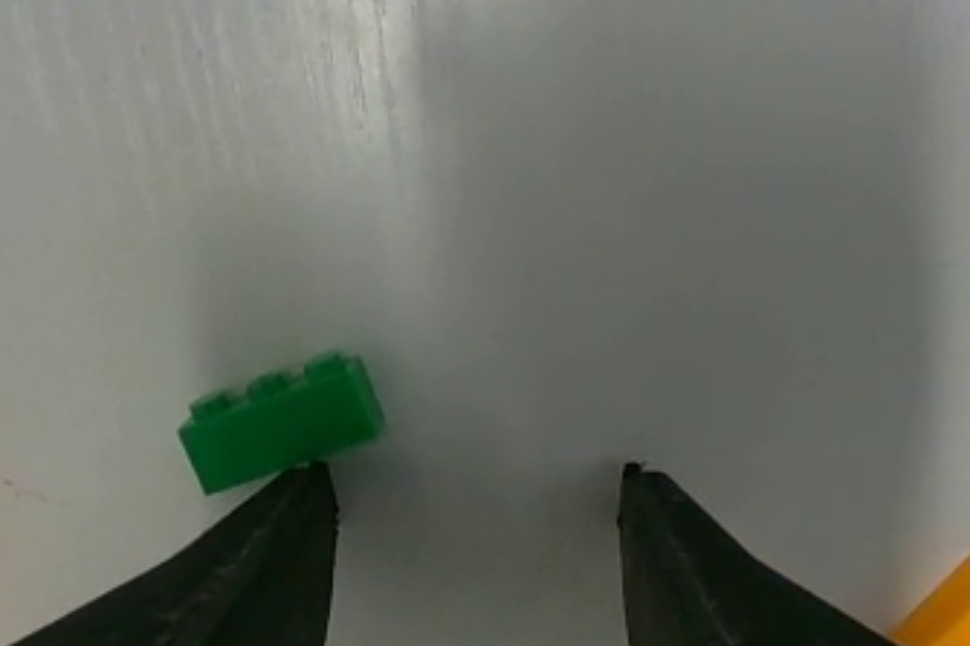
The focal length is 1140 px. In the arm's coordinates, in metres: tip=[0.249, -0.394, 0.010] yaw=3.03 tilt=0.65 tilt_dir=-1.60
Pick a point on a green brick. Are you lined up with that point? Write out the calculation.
Green brick: pixel (291, 418)
Where the gripper would land if lowered vertically: (473, 491)
Offset right in the image: about -0.022 m
Offset up in the image: about 0.012 m
Image right, in the arm's axes = (cos(yaw), sin(yaw)) = (cos(3.03), sin(3.03)) = (-0.994, 0.111)
Image up, in the arm's axes = (-sin(yaw), cos(yaw)) = (-0.111, -0.994)
Move = offset right * image right + offset up * image up = -0.022 * (-0.994, 0.111) + 0.012 * (-0.111, -0.994) = (0.021, -0.014) m
Target = tip + move = (0.249, -0.394) + (0.021, -0.014) = (0.270, -0.408) m
Distance to move = sqrt(0.021^2 + (-0.014)^2) = 0.025 m
Lined up (within 0.02 m)? 0.025 >= 0.02, so no
